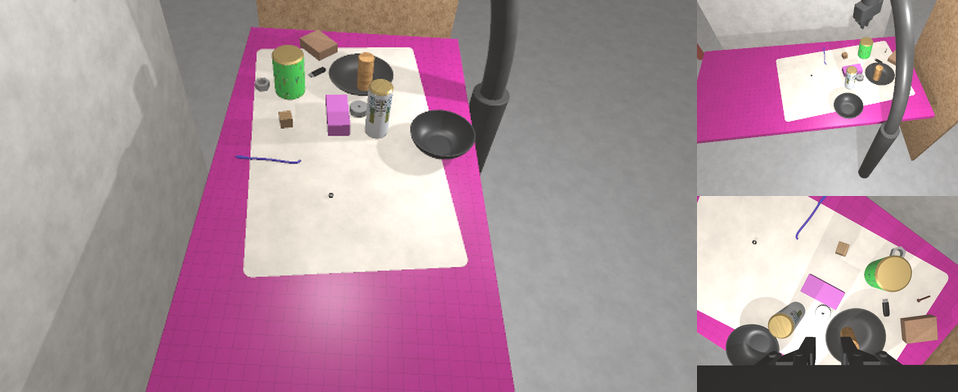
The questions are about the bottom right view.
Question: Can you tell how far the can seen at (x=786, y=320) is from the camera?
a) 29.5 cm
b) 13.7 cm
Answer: a

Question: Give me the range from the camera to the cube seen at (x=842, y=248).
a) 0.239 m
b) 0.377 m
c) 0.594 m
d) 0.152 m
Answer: b

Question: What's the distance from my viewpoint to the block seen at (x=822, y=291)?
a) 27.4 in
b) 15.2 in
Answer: b

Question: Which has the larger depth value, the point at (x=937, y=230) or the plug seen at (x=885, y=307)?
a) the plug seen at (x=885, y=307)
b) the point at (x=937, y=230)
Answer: b

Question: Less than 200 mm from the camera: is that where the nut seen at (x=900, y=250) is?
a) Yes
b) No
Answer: b

